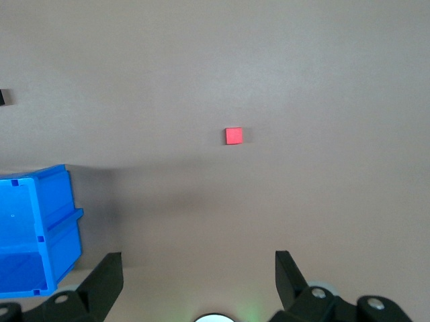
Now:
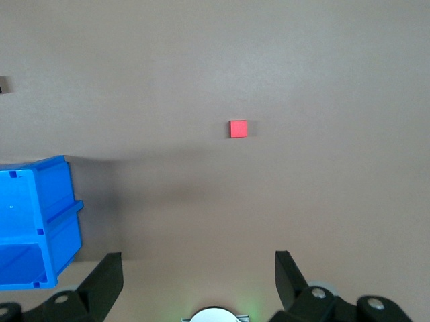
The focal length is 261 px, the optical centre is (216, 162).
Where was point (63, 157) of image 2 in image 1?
[63, 166]
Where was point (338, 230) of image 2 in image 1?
[335, 234]
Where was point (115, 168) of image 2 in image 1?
[115, 176]
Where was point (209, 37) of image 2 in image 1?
[204, 48]
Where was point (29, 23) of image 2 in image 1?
[31, 38]
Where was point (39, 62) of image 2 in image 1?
[41, 75]
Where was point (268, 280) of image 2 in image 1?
[267, 285]
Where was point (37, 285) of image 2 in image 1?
[38, 292]
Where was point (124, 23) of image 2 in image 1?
[122, 36]
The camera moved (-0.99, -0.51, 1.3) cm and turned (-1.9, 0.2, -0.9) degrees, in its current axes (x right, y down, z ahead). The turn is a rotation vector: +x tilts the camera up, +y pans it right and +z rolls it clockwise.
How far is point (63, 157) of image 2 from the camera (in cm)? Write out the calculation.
In image 1: (63, 166)
Lens distortion: small
Corrected for the turn = (63, 166) rotated by (1.9, -0.2, 0.9) degrees = (62, 155)
Parallax in y = 155 − 157 = -2 px, too small to triangulate
Depth by eye ≈ 61.3 cm
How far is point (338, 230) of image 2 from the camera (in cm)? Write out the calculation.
In image 1: (335, 234)
Lens distortion: small
Corrected for the turn = (335, 234) rotated by (1.9, -0.2, 0.9) degrees = (332, 226)
Parallax in x = 332 − 338 = -6 px, too small to triangulate
Depth by eye ≈ 65.3 cm
